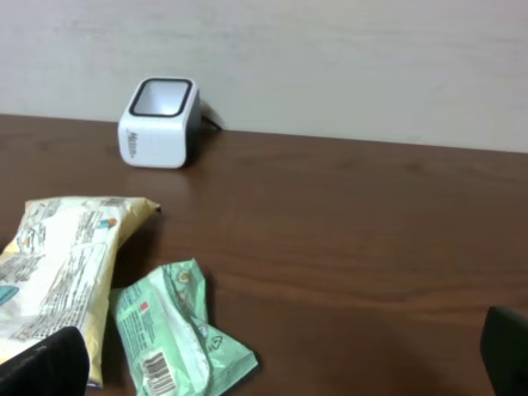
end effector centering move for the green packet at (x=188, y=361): 5.1 cm to the left and 10.5 cm down.
